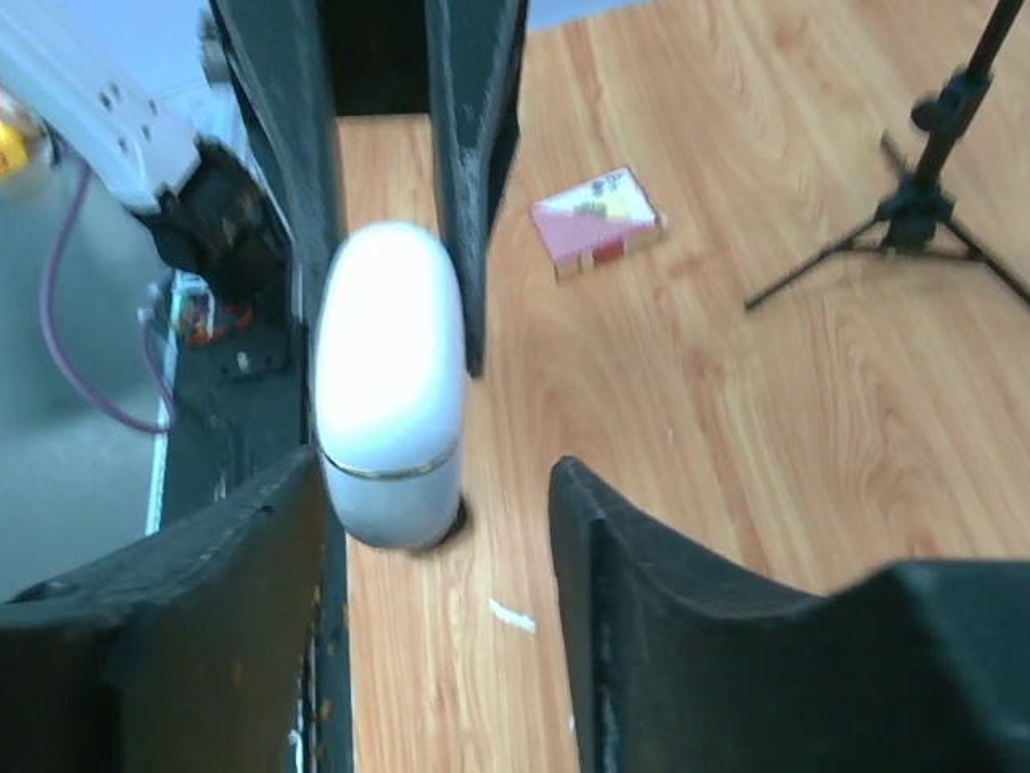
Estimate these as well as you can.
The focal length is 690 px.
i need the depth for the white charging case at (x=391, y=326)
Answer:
I'd estimate 100mm.
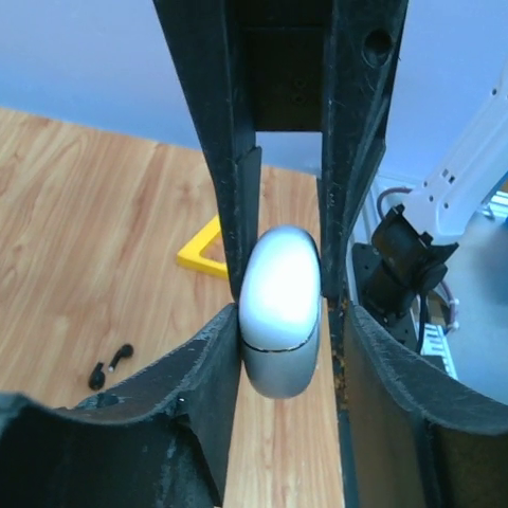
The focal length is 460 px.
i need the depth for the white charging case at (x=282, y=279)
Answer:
I'd estimate 127mm.
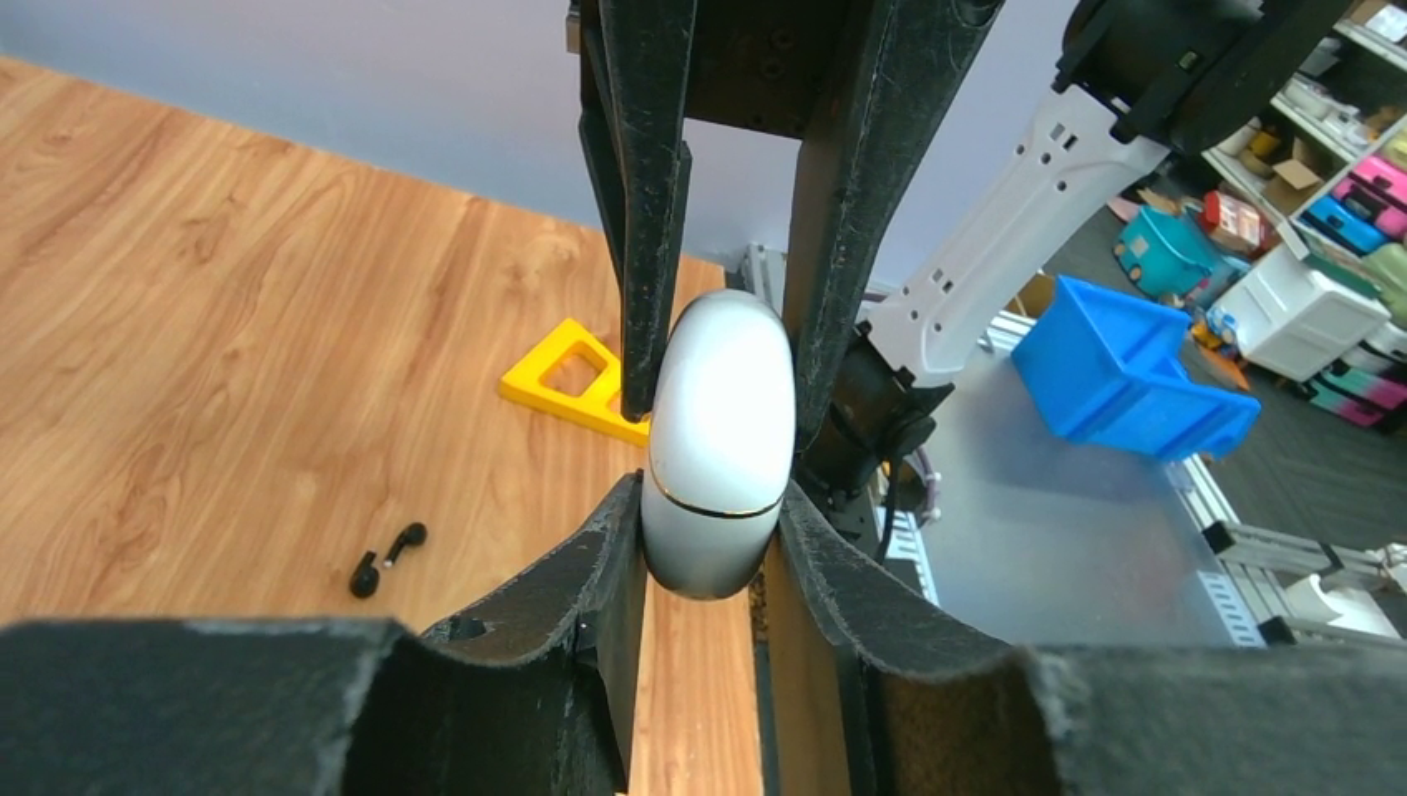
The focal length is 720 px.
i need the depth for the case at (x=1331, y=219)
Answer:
I'd estimate 3317mm.
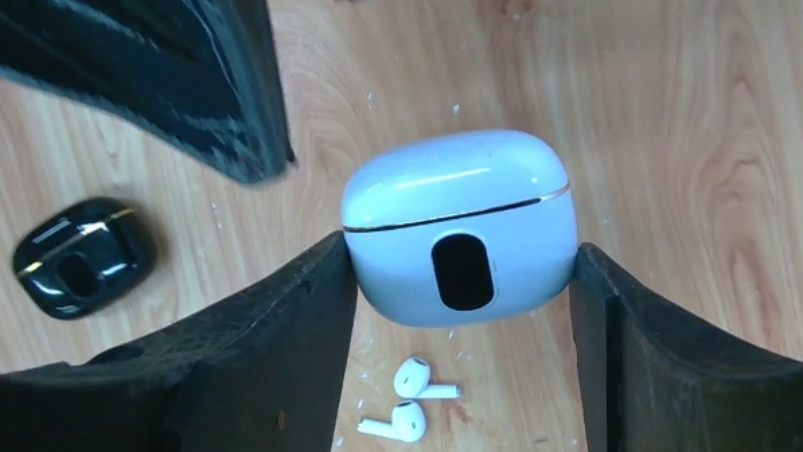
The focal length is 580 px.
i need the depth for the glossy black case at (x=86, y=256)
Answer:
I'd estimate 240mm.
